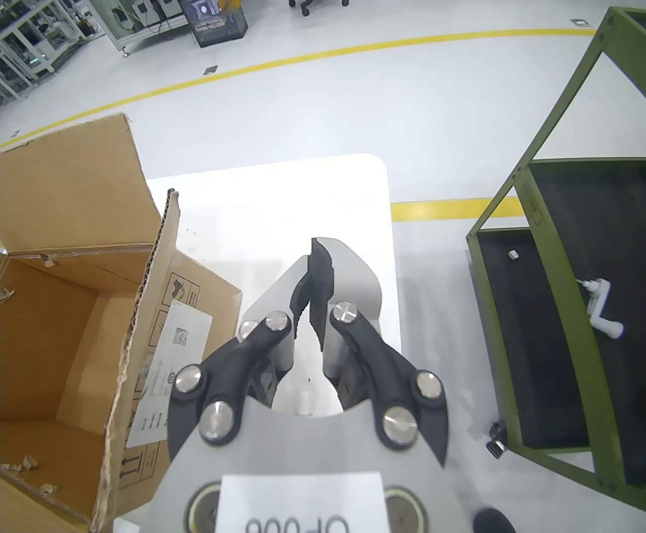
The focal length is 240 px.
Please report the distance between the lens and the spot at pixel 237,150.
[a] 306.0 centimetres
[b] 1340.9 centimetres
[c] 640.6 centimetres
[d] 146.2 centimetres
[d]
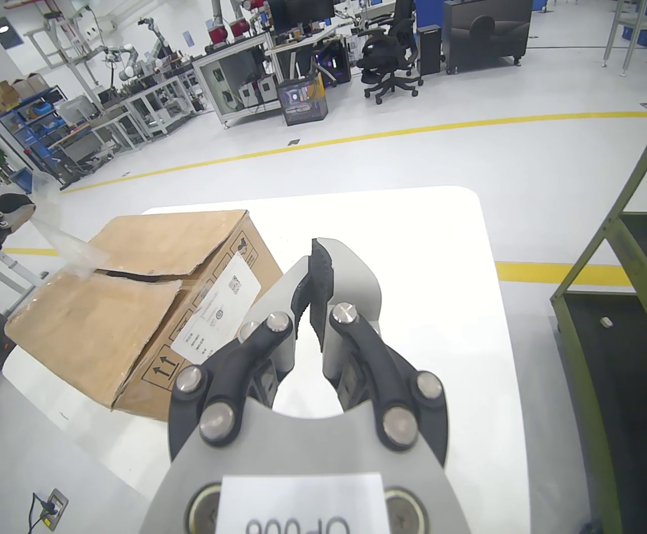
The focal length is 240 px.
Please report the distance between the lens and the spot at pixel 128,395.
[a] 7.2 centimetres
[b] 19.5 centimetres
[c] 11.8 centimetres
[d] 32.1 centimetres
[b]
